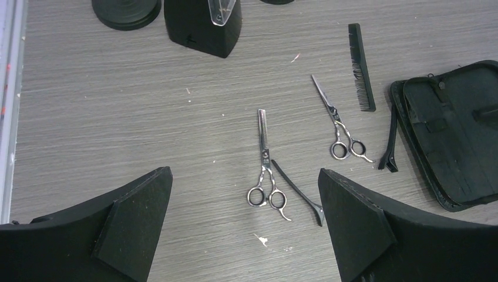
> I need the approach-axis distance from the fingertips to the long narrow black comb. (in centimetres) Digits only.
28.4
> How far laterally do the gripper fingers have to travel to be aligned with the silver scissors at column 262, row 114? (in centimetres) Digits only. Positive means right.
2.4
> State whether the long narrow black comb appears left or right of the gripper.
right
> how far is the hand from the black zippered fabric pouch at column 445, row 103 at the finger tips
(in centimetres) Digits only.
42.9
> The silver scissors at column 262, row 114 — depth? (in centimetres) Digits only.
38.8
